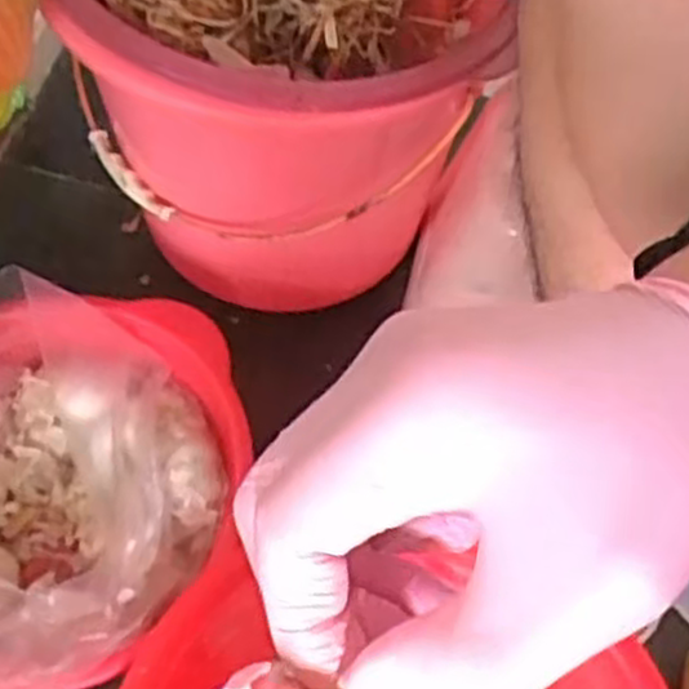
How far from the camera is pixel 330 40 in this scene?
582mm

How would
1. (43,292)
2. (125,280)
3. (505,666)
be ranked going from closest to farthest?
(505,666)
(43,292)
(125,280)

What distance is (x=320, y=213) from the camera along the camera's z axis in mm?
679

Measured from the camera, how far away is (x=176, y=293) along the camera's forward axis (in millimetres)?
872

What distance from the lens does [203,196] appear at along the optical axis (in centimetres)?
69.7

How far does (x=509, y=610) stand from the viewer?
188 millimetres

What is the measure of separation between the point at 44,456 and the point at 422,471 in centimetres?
58.4

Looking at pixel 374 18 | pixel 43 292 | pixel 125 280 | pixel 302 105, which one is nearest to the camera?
pixel 302 105

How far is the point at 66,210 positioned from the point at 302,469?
2.512ft

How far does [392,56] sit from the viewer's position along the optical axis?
629 millimetres

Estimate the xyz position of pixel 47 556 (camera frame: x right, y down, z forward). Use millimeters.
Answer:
(-222, 158, 737)

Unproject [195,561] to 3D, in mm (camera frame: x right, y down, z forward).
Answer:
(-106, 154, 702)

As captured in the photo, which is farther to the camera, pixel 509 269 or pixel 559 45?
pixel 509 269

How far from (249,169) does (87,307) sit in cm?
15.5

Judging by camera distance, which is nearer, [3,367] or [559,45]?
[559,45]

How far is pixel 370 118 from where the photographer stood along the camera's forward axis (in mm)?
559

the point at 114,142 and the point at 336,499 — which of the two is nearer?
the point at 336,499

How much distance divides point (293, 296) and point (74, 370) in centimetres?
19.0

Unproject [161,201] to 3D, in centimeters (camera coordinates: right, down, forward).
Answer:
(-13.6, -10.6, 71.5)

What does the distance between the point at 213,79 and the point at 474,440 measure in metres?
0.38

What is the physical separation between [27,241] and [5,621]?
1.390 feet

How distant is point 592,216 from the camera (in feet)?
1.47

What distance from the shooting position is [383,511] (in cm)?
20.7
